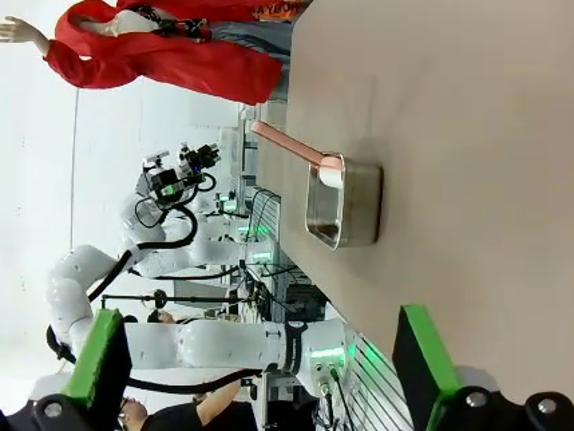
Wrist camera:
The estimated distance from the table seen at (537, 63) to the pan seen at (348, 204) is 32 cm.
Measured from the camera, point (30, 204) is 432 cm away.
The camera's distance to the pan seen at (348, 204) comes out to 60 cm.
